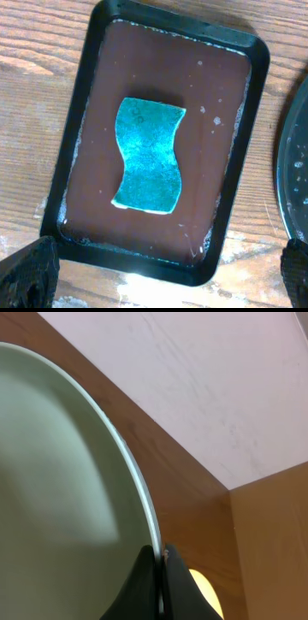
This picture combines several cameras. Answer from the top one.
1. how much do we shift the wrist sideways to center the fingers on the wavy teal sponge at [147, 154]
left: 24 millimetres
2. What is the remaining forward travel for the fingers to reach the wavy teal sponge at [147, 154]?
192 millimetres
